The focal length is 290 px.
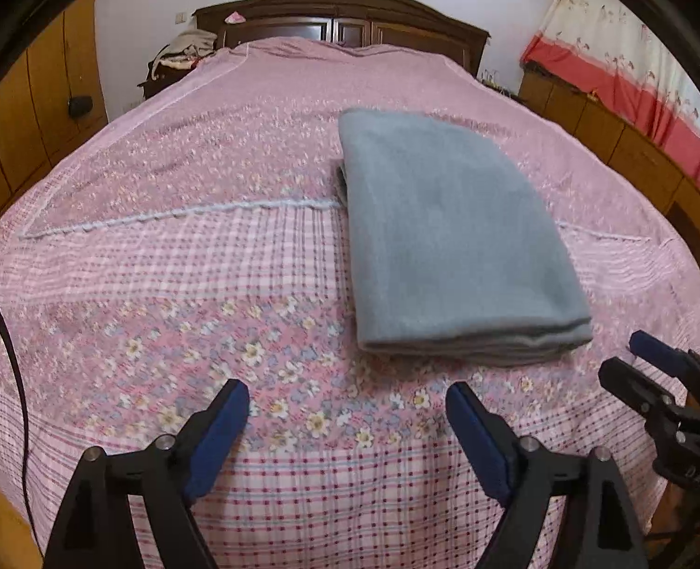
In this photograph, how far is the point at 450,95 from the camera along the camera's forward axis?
62.3 cm

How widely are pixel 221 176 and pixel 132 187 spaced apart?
4.75 inches

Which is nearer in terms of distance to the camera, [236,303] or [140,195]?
[236,303]

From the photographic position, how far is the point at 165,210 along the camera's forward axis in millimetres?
222

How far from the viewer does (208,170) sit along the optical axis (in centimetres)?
26.6

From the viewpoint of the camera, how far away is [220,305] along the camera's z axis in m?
0.175

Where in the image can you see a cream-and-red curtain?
(637, 66)

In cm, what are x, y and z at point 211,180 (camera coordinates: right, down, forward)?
(-14.0, -10.9, 25.4)

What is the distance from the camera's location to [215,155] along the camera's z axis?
11.32 inches

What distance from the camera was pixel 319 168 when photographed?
274 millimetres

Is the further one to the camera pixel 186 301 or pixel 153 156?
pixel 153 156

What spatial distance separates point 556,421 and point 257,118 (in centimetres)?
49.8

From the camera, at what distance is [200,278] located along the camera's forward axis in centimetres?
18.4

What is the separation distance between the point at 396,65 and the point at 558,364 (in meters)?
1.385

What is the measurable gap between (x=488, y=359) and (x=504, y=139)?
1.425 ft

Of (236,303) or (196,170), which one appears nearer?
(236,303)

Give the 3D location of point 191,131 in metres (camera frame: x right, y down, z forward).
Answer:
(-0.238, -0.239, 0.340)

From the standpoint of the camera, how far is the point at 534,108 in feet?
5.524
